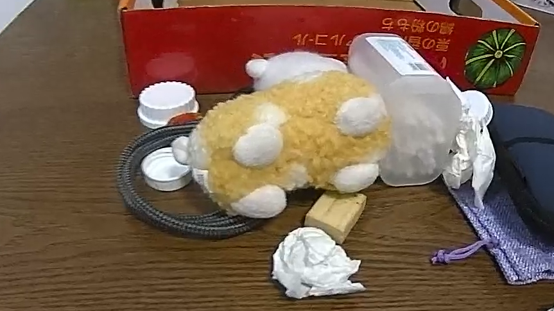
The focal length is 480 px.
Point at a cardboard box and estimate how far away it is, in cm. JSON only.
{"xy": [201, 8], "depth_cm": 29.7}
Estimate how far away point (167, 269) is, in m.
0.233
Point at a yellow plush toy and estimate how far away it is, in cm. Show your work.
Pixel: (312, 123)
Edges: (229, 210), (354, 75)
Apparent size = √((354 − 229)² + (210 − 75)²) = 184 px
Physical size ≈ 9.4 cm
Distance = focal length × physical size / apparent size = 480 × 9.4 / 184 = 24.5 cm
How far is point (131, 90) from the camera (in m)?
0.337
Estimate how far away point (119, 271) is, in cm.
23.1
